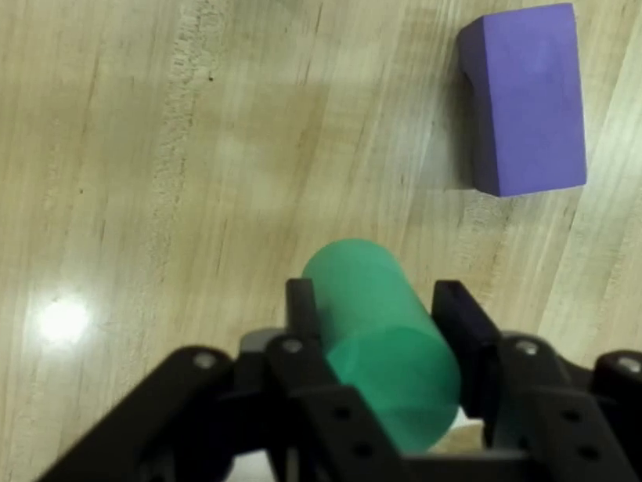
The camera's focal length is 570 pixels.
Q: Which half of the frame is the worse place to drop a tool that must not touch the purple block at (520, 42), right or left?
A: right
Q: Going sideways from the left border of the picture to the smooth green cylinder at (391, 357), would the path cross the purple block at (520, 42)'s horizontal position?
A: no
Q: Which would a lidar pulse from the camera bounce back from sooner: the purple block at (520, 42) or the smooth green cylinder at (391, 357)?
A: the smooth green cylinder
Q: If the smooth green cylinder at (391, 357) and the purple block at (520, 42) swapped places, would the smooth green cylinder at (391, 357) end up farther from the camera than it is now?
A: yes
